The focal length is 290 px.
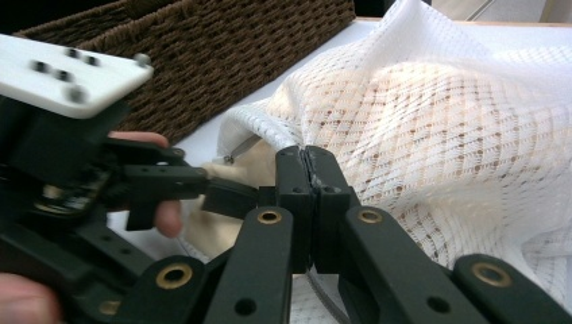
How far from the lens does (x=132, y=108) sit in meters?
0.276

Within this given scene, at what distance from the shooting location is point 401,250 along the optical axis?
6.1cm

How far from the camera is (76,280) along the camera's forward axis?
0.341 feet

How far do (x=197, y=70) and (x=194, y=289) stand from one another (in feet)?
0.941

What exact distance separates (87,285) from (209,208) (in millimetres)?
80

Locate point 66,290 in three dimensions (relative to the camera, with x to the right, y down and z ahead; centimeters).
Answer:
(-7.9, 4.7, 10.5)

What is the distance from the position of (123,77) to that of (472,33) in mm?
374

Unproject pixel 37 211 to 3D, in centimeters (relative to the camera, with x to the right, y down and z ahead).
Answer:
(-9.8, 2.0, 11.5)

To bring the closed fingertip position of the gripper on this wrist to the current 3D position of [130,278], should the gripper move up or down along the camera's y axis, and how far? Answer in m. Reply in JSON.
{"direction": "down", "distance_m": 0.040}

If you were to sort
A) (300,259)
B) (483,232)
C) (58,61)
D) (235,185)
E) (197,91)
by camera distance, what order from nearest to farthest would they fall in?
(300,259), (58,61), (483,232), (235,185), (197,91)

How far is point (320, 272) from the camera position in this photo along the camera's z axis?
82 millimetres

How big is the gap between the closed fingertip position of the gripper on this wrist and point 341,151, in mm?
30

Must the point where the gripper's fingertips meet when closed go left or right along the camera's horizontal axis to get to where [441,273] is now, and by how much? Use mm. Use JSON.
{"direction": "right", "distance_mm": 20}

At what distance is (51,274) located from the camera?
0.343 feet

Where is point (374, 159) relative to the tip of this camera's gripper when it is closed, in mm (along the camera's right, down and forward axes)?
(29, -7, 13)

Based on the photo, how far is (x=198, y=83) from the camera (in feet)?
1.016

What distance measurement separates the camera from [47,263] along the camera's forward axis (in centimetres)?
10.4

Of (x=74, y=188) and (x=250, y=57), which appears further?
(x=250, y=57)

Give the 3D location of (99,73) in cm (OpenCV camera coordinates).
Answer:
(-7.3, -3.4, 11.4)

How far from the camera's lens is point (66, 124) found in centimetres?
10.8

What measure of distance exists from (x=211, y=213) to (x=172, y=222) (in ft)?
0.102

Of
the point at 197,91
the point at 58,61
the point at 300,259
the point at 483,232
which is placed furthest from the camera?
the point at 197,91

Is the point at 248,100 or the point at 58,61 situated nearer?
the point at 58,61

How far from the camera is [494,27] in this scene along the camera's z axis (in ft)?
1.092

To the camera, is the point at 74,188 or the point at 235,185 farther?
the point at 235,185

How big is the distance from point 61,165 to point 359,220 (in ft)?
0.367

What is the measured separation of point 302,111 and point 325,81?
2.0 centimetres
